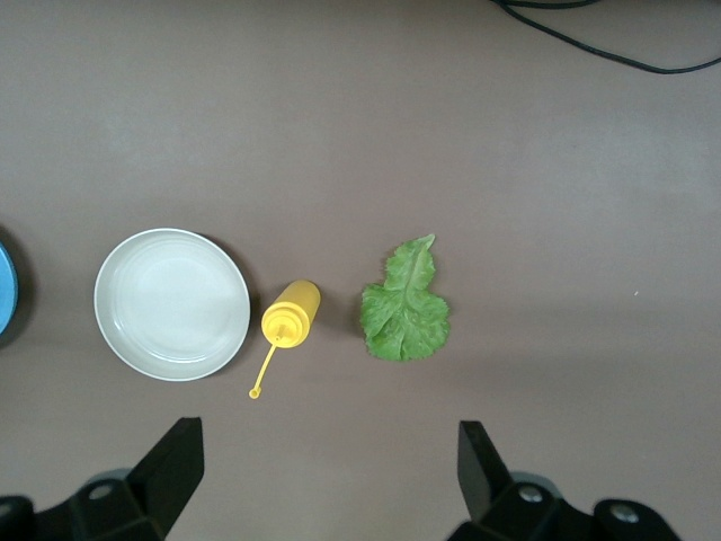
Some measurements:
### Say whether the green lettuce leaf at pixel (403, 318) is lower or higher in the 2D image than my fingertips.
higher

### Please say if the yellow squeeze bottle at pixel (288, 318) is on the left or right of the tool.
left

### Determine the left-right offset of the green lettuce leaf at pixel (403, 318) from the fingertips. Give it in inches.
right 2.6 inches

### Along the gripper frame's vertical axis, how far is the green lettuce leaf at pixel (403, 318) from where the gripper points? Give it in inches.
down 1.8 inches

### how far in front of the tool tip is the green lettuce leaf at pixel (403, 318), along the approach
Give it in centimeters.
39.2 centimeters

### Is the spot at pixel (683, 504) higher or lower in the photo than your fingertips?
lower

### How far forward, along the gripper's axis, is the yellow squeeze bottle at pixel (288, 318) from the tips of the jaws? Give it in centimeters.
25.9 centimeters

